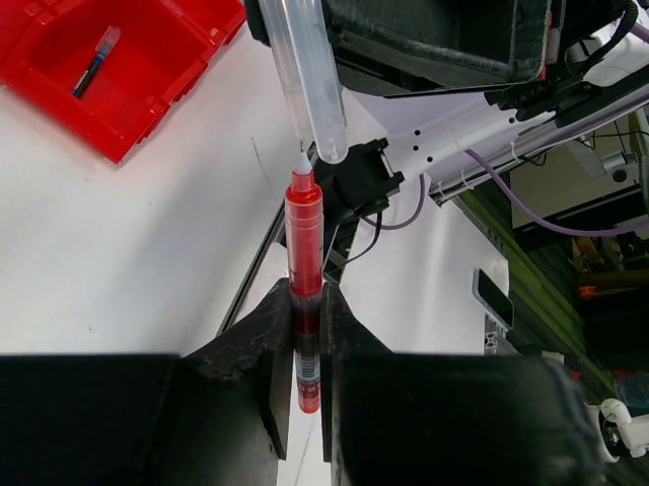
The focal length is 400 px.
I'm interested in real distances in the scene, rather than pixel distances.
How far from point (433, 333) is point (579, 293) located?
4200 mm

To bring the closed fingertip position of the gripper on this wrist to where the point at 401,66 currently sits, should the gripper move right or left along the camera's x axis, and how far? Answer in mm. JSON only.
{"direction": "right", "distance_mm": 25}

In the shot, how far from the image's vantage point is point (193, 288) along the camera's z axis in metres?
0.43

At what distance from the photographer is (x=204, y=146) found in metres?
0.51

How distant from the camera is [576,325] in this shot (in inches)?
149.60

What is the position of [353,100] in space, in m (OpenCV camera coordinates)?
(0.056, -0.283, 0.768)

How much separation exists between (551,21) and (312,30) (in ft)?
0.30

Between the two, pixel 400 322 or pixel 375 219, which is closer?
pixel 400 322

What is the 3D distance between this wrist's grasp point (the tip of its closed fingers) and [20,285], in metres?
0.31

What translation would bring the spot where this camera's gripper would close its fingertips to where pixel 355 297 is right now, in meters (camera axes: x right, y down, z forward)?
(0.053, 0.060, 0.455)

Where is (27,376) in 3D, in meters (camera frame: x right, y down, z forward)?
(-0.024, 0.011, 0.032)

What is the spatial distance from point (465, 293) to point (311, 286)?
77.2 cm

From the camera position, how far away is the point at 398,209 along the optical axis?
75.5 cm

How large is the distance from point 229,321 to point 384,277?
11.87 inches

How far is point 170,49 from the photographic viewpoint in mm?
476

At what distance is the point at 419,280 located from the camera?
72.6 centimetres

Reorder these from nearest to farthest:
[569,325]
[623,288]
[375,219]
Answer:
[375,219]
[569,325]
[623,288]

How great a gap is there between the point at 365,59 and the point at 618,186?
3.72 meters

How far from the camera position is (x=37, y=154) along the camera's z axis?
0.38m

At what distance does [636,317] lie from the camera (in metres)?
3.58

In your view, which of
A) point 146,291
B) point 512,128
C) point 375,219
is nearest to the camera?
point 146,291

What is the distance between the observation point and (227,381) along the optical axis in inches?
1.61

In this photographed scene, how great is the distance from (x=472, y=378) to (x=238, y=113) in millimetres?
588

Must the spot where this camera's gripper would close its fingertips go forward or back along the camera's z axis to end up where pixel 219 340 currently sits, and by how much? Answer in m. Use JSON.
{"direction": "back", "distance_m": 0.062}

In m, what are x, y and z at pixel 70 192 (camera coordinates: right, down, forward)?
(-0.247, -0.053, 0.384)

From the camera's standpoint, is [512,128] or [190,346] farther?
[512,128]
